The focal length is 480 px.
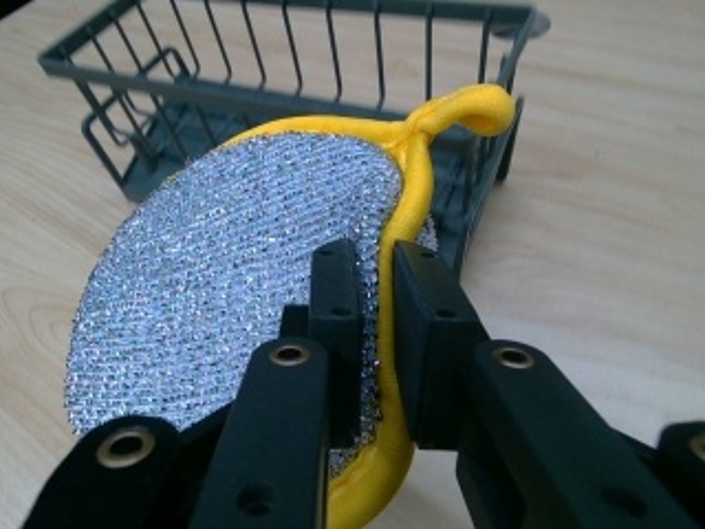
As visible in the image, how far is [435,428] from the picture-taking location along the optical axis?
3.00 inches

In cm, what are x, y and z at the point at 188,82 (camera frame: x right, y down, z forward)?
(-11.3, -12.5, 32.5)

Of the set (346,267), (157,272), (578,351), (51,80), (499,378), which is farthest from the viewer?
(51,80)

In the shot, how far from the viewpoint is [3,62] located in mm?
468

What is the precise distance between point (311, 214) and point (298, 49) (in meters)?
0.349

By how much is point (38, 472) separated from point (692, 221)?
346 mm

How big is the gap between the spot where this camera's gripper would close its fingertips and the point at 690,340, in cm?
18.0

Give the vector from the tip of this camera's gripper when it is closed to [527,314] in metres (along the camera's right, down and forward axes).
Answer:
(0.080, 0.017, 0.121)

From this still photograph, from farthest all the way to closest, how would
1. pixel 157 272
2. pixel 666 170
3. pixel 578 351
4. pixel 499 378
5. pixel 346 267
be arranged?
pixel 666 170 > pixel 578 351 > pixel 157 272 > pixel 346 267 > pixel 499 378

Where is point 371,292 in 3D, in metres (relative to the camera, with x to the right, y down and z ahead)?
(0.004, 0.005, 0.094)

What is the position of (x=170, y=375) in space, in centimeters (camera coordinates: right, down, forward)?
(-3.8, 2.3, 9.9)

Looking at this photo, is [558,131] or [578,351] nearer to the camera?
[578,351]

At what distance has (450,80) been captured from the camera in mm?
351

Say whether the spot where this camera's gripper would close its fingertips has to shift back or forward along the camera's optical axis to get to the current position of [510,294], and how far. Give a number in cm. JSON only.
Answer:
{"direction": "forward", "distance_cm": 12.8}

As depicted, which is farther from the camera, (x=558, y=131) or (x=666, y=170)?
(x=558, y=131)

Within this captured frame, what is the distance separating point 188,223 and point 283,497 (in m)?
0.081

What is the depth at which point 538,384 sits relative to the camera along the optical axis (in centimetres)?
6.2

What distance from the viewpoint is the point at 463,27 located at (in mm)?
391

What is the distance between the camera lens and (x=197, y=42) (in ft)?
1.432

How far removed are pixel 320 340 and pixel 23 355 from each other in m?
0.258

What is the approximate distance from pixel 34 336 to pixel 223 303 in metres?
0.224

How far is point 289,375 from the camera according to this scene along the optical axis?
0.062m

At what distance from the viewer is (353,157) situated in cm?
10.5

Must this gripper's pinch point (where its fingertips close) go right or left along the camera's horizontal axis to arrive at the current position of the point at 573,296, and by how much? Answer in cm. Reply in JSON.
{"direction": "right", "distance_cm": 10.3}

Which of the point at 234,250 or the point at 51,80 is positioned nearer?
the point at 234,250

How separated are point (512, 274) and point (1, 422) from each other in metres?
0.270

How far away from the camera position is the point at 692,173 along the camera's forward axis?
0.272 m
